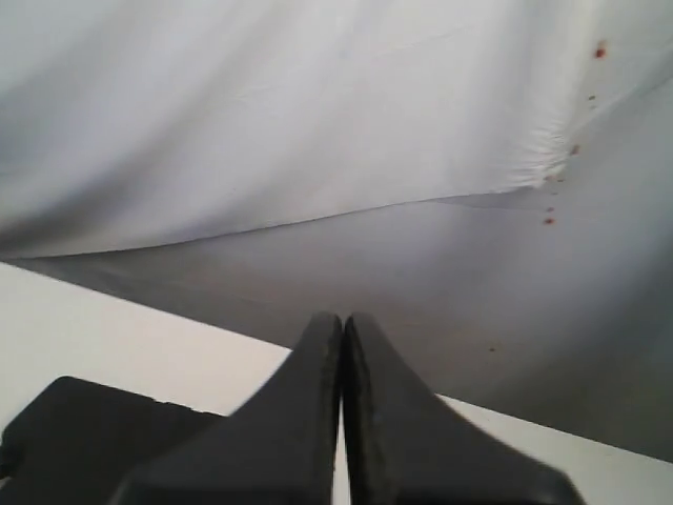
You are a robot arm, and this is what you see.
For this image, determine the depth of the spot at (194, 142). Answer in a sentence.
Along the camera's viewing axis, the spot at (194, 142) is 90.0 centimetres out.

what depth is the spot at (593, 216) at
Answer in a sentence.
From the look of it, the spot at (593, 216) is 81.0 centimetres from the camera.

distance from camera to the spot at (487, 180)? Answer in a sentence.
From where the picture was taken, the spot at (487, 180) is about 82.0 centimetres away.

Next, the distance between the spot at (487, 180) and the spot at (383, 195). Answer in a sentence.
As the crow flies, the spot at (487, 180) to the spot at (383, 195) is 16.9 centimetres.

